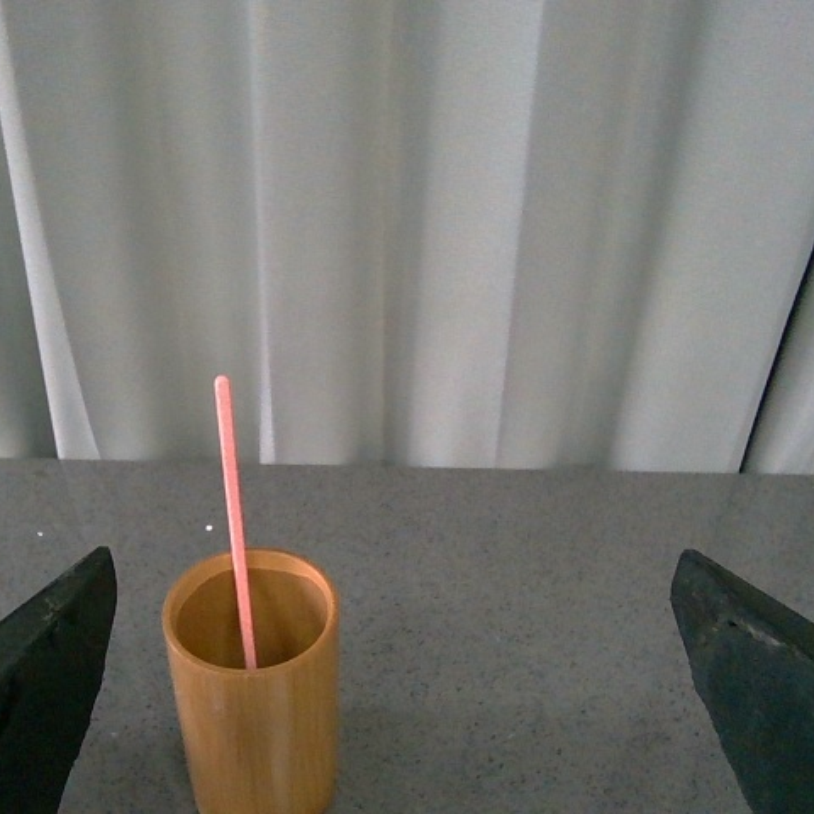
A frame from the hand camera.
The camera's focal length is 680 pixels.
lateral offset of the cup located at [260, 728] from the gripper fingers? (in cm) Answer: 3.7cm left, more or less.
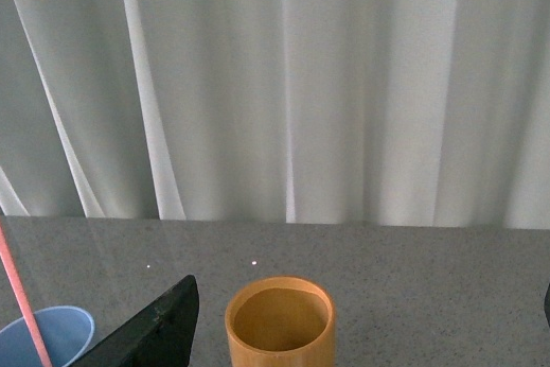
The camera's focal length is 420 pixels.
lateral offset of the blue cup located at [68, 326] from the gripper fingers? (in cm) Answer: 23.0cm left, more or less.
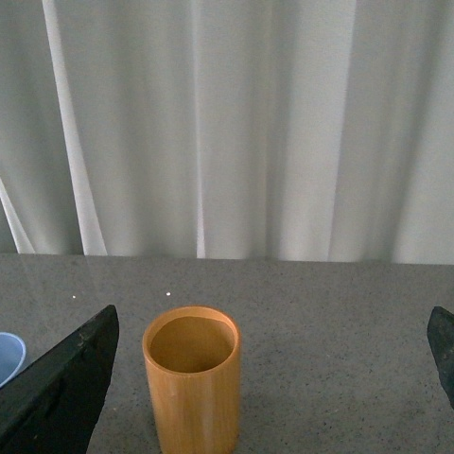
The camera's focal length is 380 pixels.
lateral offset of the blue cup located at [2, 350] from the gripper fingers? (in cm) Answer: 23.1cm left, more or less.
